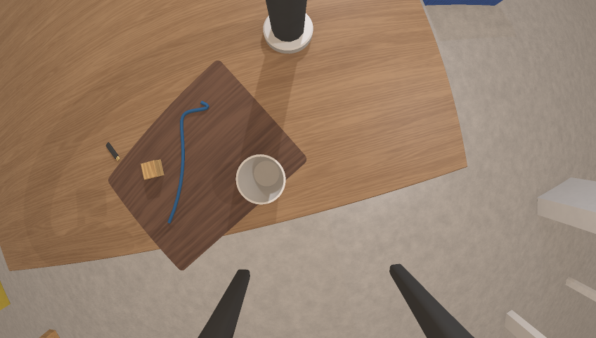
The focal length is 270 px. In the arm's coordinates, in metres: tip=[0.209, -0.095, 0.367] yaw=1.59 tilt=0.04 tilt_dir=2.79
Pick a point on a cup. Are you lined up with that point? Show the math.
Cup: at (261, 179)
Spot straight below the gripper: (300, 179)
Offset right in the picture ≈ -0.071 m
Offset up in the picture ≈ 0.001 m
Picture right, in the arm's axes = (cos(yaw), sin(yaw)) = (cos(1.59), sin(1.59)) = (-0.019, 1.000)
Picture up, in the arm's axes = (-sin(yaw), cos(yaw)) = (-1.000, -0.019)
Move = offset right * picture right + offset up * picture up = -0.071 * (-0.019, 1.000) + 0.001 * (-1.000, -0.019) = (0.000, -0.071) m
Goal = tip + move = (0.209, -0.095) + (0.000, -0.071) = (0.209, -0.166) m
Length of the move = sqrt(0.000^2 + (-0.071)^2) = 0.071 m
Lined up (within 0.02 m)? 0.071 >= 0.02, so no
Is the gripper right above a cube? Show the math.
Cube: at (152, 169)
Spot straight below the gripper: (300, 179)
Offset right in the picture ≈ -0.272 m
Offset up in the picture ≈ 0.024 m
Picture right, in the arm's axes = (cos(yaw), sin(yaw)) = (cos(1.59), sin(1.59)) = (-0.019, 1.000)
Picture up, in the arm's axes = (-sin(yaw), cos(yaw)) = (-1.000, -0.019)
Move = offset right * picture right + offset up * picture up = -0.272 * (-0.019, 1.000) + 0.024 * (-1.000, -0.019) = (-0.019, -0.272) m
Goal = tip + move = (0.209, -0.095) + (-0.019, -0.272) = (0.190, -0.367) m
Length of the move = sqrt((-0.019)^2 + (-0.272)^2) = 0.273 m
Lined up (within 0.02 m)? 0.273 >= 0.02, so no
